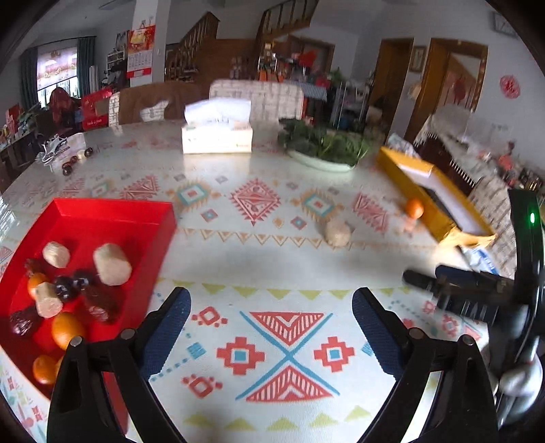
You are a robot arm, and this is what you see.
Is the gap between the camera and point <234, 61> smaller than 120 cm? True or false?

false

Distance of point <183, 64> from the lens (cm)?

253 cm

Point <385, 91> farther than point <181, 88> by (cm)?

194 cm

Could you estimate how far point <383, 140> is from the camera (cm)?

274 cm

